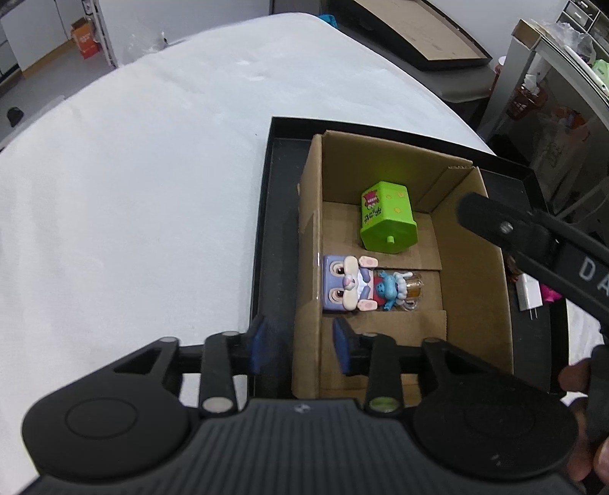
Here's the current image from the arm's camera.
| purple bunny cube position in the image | column 344, row 284 |
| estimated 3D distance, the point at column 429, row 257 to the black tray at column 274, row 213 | 0.167 meters. |
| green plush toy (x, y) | No green plush toy visible. |
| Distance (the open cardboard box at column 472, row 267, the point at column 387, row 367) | 0.191 meters. |
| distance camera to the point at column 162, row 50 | 0.420 meters. |
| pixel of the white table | column 132, row 191 |
